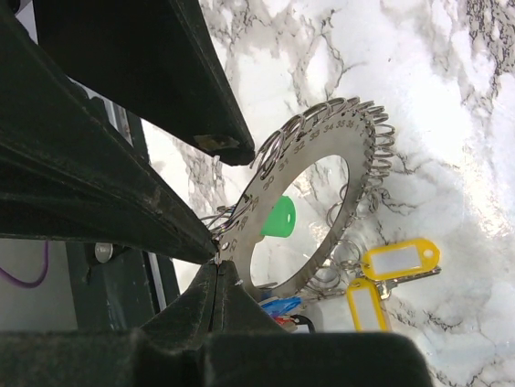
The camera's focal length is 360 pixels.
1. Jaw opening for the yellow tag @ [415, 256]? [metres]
0.022 m or so.
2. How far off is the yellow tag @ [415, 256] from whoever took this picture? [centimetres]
The yellow tag @ [415, 256] sits about 23.5 cm away.
